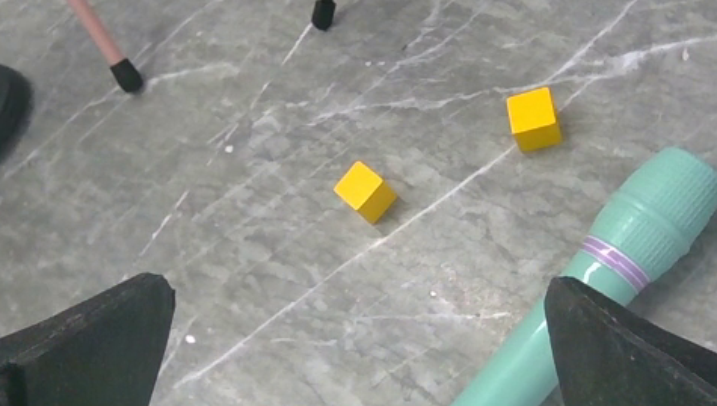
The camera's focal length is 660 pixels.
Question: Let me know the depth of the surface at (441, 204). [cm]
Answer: About 40.4 centimeters.

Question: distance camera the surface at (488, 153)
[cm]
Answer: About 40.4 centimeters.

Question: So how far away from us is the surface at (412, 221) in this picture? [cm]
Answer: About 40.8 centimeters.

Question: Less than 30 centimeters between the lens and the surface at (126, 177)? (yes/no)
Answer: No.

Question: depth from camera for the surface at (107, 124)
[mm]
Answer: About 565 millimeters.

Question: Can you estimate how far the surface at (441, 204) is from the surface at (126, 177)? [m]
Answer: About 0.270 meters.

